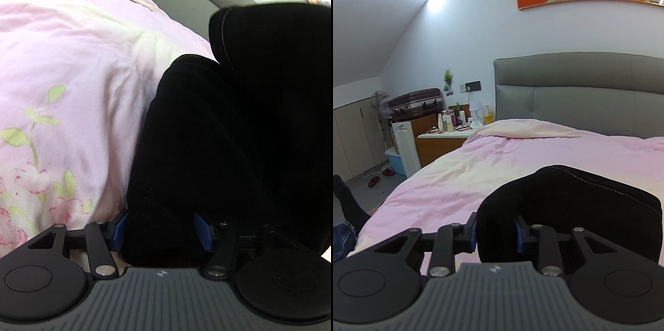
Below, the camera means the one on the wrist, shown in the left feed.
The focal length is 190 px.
More than 9.4 cm between the camera and pixel (111,197)?
1. No
2. Yes
2
Measure how far the pink flowered bedcover at (46,76) and pixel (111,197) are from each other.
1. 15.2 cm
2. 25.2 cm
1
how far away is the pink flowered bedcover at (46,76) from the camera in this shot
1. 16.5 cm
2. 9.8 cm
1
For the log: distance between pixel (36,202) and pixel (279,235)?
1. 21.7 cm
2. 15.1 cm
2
How far away does pixel (169,163) sit from the point where this was shot?
1. 1.5 cm
2. 7.0 cm
3. 15.2 cm
4. 3.2 cm
3
I'd like to know how much farther pixel (101,179) is than pixel (3,227) from where the camera is.
1. 3.9 cm
2. 6.8 cm
2
which one closer to camera, pixel (19,74) or pixel (36,202)?
1. pixel (36,202)
2. pixel (19,74)
1
